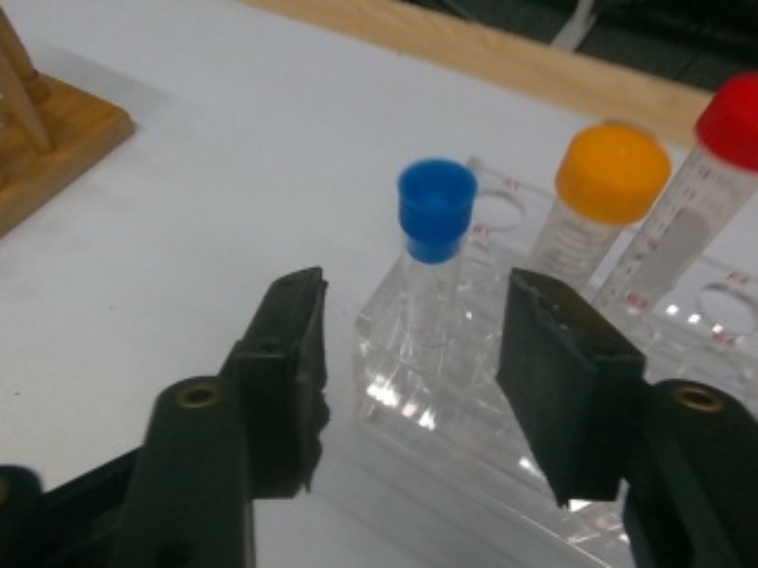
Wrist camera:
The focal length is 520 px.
> In camera-relative terms, what left/right, up/down and forward/back movement carries the orange-capped tube at (614, 171) to the position of the blue cap at (437, 181)? Give it in cm. Use signs: + is right and down and forward.
[-3.6, 0.1, 0.3]
> Compared with 2.7 centimetres, is the blue cap at (437, 181) narrower? Reply YES or NO.
YES
